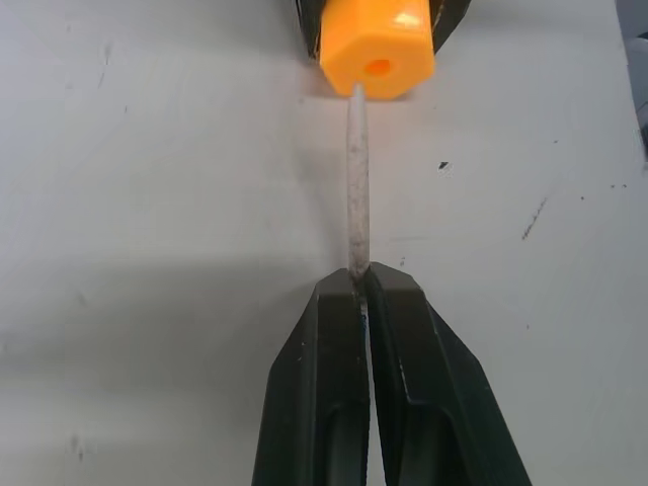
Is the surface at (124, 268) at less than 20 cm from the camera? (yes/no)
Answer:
Yes
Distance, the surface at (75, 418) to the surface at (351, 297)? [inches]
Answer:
roughly 2.8 in
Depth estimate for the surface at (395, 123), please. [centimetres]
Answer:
The depth is 11.7 cm.
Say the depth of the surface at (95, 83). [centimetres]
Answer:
That's 10.9 cm.
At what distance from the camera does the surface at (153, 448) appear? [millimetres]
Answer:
I'd estimate 89 mm.
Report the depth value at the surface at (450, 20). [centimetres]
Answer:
It's about 10.3 cm away.
